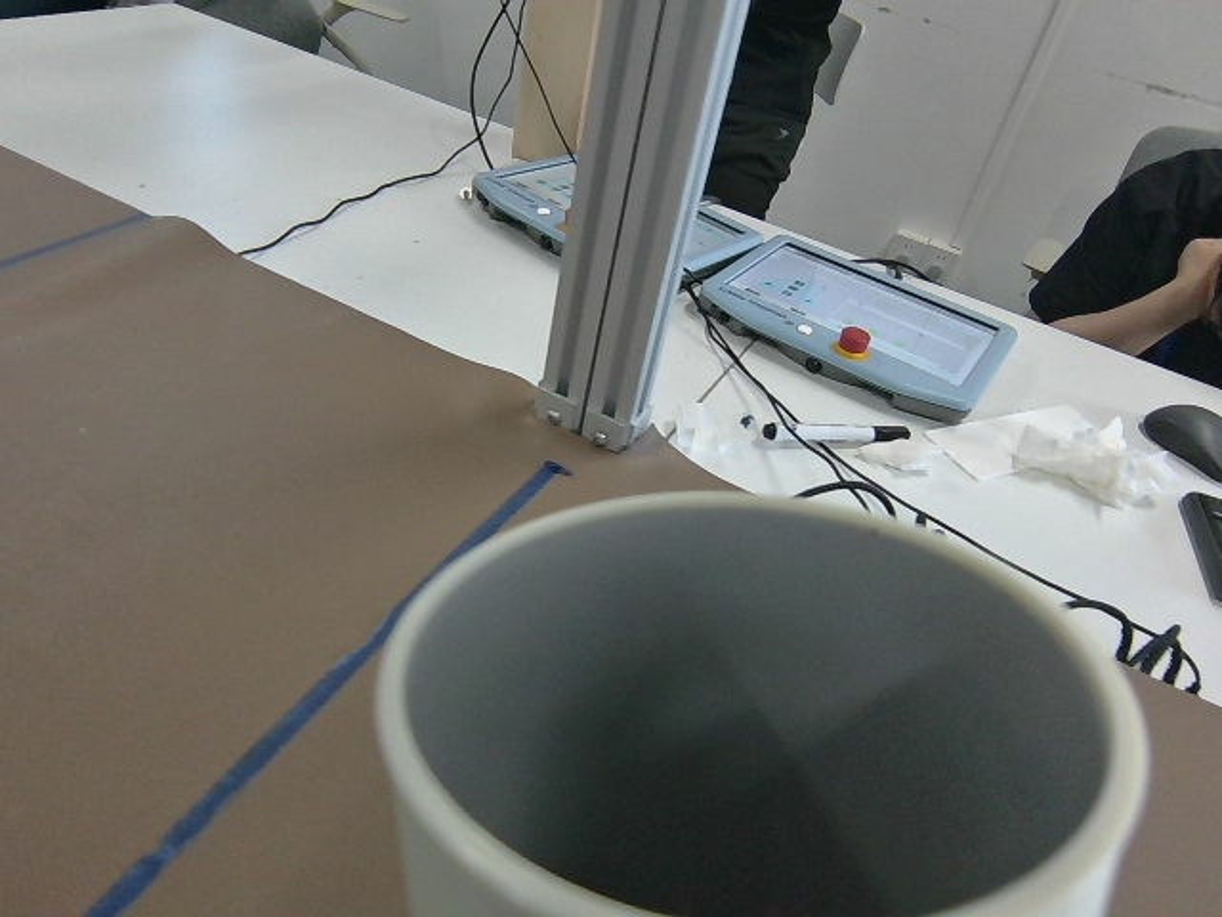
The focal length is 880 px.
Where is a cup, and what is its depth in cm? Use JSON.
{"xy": [701, 705], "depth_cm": 14.7}
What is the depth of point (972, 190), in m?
2.181
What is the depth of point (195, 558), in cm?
42.3
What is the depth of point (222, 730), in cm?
35.5
